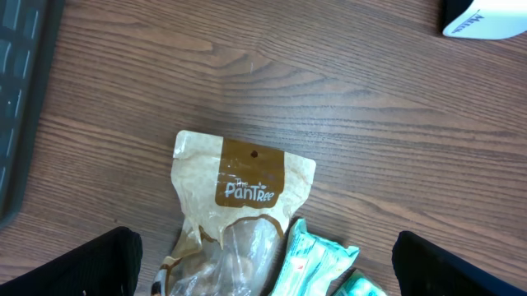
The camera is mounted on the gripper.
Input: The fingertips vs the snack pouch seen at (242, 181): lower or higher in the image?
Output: lower
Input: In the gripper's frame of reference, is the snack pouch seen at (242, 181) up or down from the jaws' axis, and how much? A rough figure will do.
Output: down: 7 cm
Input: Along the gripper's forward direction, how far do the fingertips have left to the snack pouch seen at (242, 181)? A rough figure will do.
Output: 14 cm
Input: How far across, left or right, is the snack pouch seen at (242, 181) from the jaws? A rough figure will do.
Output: left: 2 cm
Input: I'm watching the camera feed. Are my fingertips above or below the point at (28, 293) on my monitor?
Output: above
